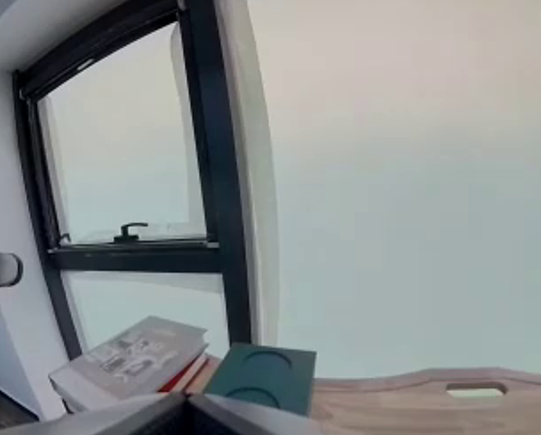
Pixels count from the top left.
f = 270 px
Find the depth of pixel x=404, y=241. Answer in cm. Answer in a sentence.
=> Its depth is about 74.4 centimeters.
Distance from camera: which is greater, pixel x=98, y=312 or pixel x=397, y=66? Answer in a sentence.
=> Pixel x=98, y=312 lies farther out.
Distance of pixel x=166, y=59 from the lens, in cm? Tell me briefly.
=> Roughly 76.3 centimeters from the viewpoint.
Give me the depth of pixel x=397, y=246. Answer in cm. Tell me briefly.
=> 74.8 centimeters.
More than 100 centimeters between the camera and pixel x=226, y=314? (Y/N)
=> N
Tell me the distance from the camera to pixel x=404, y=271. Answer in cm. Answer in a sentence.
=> It's 75.2 centimeters away.
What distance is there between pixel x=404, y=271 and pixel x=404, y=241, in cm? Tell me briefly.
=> About 8.4 centimeters, straight-line.
